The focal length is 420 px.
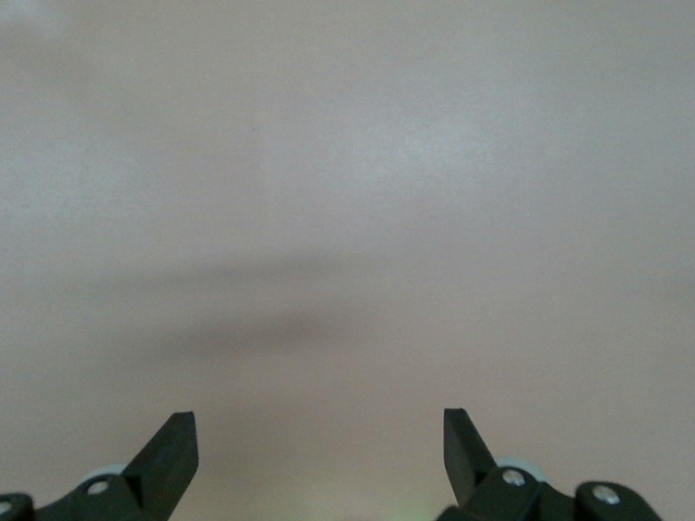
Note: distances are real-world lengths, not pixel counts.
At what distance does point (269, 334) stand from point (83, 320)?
289 millimetres

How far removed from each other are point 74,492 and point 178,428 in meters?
0.038

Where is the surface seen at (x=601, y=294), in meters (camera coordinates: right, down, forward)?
(0.382, 0.049, 0.634)

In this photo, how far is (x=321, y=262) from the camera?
63.0 centimetres

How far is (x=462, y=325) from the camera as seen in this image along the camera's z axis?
0.644 meters

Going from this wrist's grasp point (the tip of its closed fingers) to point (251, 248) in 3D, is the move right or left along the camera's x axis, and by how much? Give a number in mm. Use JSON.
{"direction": "left", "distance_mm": 136}

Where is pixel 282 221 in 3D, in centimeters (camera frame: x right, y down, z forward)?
(-9.9, -5.9, 62.1)

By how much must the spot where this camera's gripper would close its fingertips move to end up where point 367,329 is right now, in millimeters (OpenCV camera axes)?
(38, 43, 482)

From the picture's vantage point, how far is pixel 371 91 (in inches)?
23.33

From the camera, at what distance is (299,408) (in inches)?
26.25

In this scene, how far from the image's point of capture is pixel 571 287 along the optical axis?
0.633 metres

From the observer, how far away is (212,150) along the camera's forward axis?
23.86 inches

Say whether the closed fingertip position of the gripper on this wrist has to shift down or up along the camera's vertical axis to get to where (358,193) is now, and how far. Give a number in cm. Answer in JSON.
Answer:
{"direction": "up", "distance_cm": 16.0}

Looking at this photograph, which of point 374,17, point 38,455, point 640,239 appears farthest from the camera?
point 38,455

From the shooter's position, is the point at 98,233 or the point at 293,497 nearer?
the point at 98,233

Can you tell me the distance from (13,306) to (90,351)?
13.3cm

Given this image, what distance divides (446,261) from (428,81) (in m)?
0.258

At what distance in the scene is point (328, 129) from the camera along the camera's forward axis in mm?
601

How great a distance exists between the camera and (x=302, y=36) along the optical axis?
58.1 cm

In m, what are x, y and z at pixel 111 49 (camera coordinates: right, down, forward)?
(-0.336, -0.300, 0.585)

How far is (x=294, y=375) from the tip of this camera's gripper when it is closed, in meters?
0.514

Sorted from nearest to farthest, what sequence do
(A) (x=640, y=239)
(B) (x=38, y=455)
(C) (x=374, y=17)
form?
1. (C) (x=374, y=17)
2. (A) (x=640, y=239)
3. (B) (x=38, y=455)

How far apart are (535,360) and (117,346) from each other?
652mm

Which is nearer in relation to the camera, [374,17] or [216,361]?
[374,17]

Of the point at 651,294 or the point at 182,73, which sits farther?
the point at 651,294

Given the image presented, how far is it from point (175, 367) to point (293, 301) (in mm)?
217

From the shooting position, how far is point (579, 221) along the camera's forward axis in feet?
2.028
